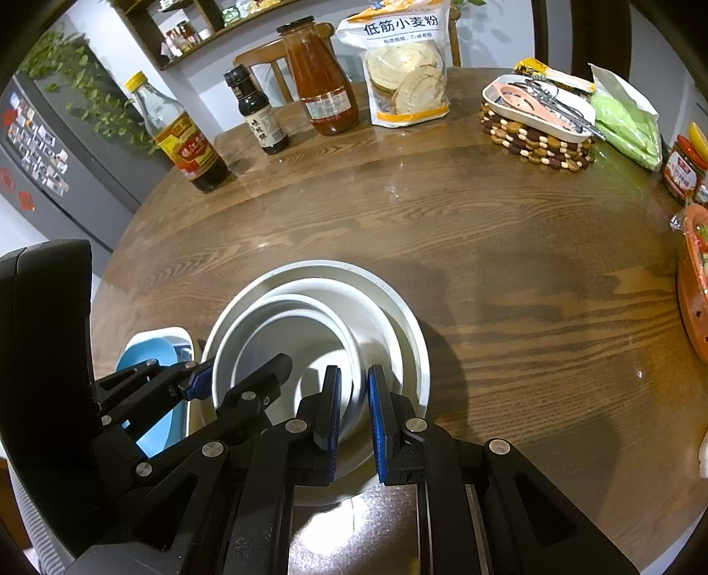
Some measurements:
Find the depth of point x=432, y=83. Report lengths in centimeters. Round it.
25 cm.
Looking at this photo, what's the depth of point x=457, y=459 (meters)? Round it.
0.06 m.
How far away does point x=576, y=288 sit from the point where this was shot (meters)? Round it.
0.17 m.
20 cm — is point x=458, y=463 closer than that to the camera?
Yep.
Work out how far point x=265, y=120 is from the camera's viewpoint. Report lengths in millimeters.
312 mm.
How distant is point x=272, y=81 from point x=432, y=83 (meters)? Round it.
1.07 m.
